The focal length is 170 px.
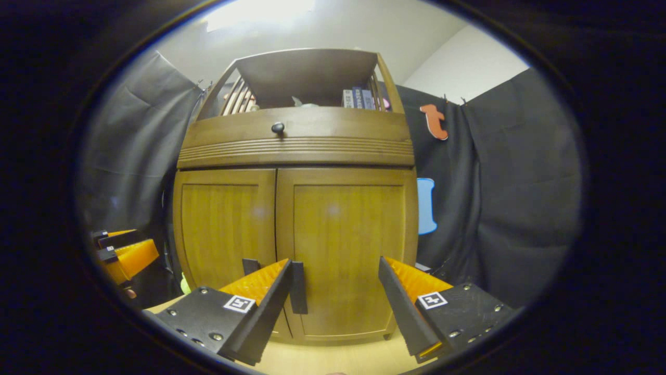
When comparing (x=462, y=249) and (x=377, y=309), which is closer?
(x=377, y=309)

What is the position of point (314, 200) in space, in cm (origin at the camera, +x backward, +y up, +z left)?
(-27.3, -1.7, 3.3)

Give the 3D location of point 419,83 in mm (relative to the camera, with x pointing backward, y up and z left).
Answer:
(-1257, 1309, -909)

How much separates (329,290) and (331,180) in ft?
0.743

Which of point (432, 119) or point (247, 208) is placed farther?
point (432, 119)

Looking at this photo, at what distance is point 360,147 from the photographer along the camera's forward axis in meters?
0.291

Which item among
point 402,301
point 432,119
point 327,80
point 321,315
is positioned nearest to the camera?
point 402,301

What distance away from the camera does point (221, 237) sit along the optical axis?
251 millimetres

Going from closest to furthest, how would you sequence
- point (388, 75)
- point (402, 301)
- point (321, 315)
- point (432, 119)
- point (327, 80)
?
point (402, 301)
point (321, 315)
point (388, 75)
point (327, 80)
point (432, 119)

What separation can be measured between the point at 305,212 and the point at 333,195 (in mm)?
57

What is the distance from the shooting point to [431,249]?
771mm

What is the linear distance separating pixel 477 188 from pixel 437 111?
2.087 feet

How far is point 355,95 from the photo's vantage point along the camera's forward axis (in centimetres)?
54.3

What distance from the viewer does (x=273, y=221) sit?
10.29 inches

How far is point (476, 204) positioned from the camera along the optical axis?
673mm

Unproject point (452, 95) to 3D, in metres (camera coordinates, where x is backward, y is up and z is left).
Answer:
(-0.841, 0.855, -0.929)

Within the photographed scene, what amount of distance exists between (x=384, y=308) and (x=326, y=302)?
0.125m

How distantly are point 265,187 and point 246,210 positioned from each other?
0.187 ft

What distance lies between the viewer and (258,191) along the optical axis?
266mm

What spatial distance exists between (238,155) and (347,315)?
42.3 cm

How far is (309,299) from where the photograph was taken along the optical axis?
252 millimetres

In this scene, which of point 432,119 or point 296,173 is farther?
point 432,119

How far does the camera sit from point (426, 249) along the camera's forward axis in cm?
77.2
